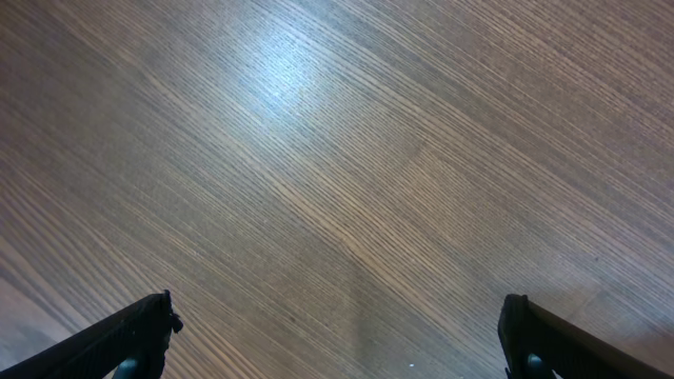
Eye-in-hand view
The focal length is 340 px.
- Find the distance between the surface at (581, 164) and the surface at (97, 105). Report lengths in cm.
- They're about 37.3 centimetres apart.
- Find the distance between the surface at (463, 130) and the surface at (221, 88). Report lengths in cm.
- They're about 18.4 centimetres apart.
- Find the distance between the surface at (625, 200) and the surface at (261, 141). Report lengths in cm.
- They're about 26.5 centimetres apart.
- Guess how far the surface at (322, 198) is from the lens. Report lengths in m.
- The surface at (322, 198) sits about 0.261 metres away.
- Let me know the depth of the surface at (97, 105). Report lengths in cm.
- 27.6 centimetres.
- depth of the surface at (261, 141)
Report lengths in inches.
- Approximately 10.3 inches.
